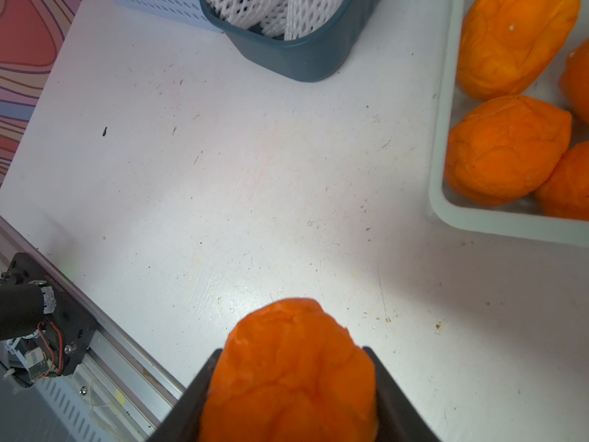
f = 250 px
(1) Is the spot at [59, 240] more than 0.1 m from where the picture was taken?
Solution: yes
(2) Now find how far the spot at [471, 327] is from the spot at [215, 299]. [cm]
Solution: It's about 23.5 cm.
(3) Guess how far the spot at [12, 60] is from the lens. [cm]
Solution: I'd say 43.7 cm.
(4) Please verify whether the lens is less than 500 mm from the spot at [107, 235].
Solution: yes
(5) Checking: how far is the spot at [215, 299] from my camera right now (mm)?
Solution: The camera is 267 mm from the spot at [215, 299].
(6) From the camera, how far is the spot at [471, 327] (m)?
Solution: That's 0.193 m.
